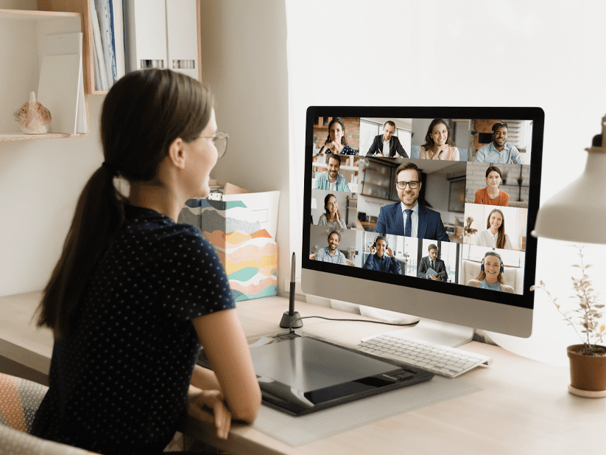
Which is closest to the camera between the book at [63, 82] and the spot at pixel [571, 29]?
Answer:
The spot at pixel [571, 29]
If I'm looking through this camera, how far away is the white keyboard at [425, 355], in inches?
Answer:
Approximately 86.0 in
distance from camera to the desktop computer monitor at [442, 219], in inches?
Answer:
Approximately 84.7 in
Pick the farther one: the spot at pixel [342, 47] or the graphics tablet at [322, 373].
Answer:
The spot at pixel [342, 47]
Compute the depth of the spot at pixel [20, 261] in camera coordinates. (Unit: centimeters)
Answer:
Approximately 279.4 cm
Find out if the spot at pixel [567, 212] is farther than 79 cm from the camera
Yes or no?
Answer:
Yes
